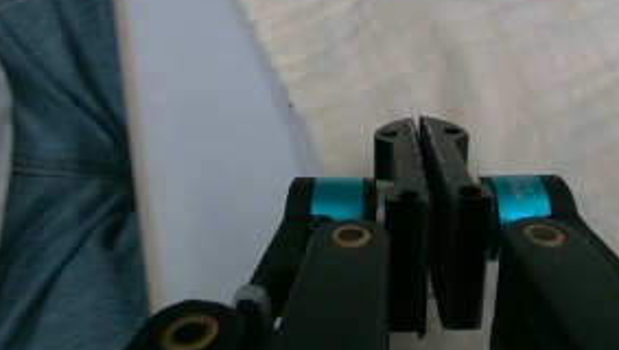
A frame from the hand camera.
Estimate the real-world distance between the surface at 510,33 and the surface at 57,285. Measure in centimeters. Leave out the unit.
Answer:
21.7
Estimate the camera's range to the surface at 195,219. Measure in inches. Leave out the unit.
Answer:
4.8
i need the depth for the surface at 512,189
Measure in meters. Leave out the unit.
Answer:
0.077
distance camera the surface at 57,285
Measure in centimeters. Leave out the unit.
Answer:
23.1
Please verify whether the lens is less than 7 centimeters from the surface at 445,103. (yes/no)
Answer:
no
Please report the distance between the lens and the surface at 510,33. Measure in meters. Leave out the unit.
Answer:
0.120
